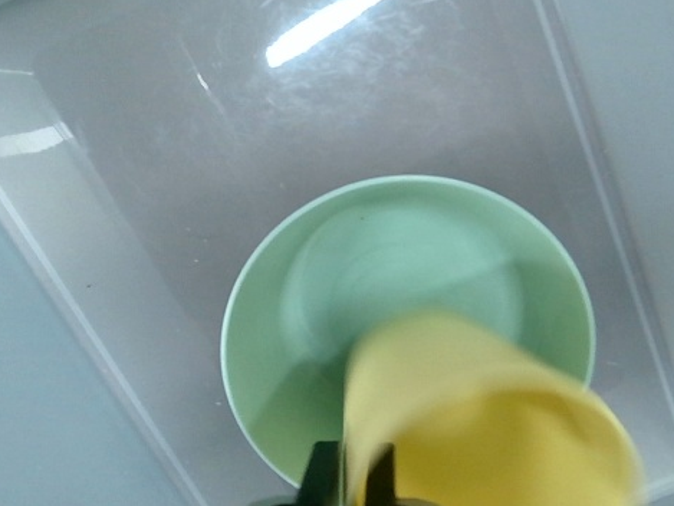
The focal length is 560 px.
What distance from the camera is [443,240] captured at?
0.687 feet

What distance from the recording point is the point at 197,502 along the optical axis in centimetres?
25.3

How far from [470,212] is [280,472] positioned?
0.114m

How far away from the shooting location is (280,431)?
20.1 cm

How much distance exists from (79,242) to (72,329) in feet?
0.122

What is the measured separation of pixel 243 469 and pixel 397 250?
120mm

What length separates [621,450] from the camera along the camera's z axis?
16.5 cm

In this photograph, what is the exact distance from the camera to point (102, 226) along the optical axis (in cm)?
21.8

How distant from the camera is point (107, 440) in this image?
244 mm

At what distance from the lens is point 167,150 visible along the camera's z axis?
0.209m

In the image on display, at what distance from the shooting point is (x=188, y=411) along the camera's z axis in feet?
0.785

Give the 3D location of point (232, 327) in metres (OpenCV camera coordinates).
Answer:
(-0.034, 0.025, 0.187)

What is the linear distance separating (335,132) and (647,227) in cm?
12.6

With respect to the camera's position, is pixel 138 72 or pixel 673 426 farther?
pixel 673 426

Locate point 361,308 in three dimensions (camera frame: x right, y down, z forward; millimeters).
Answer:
(10, 22, 219)

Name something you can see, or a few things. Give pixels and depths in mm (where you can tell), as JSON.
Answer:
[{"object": "bowl", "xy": [398, 275], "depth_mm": 215}, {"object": "clear bin", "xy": [141, 130]}]

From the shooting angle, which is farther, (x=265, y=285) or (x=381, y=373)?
(x=265, y=285)

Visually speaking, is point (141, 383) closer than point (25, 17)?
No
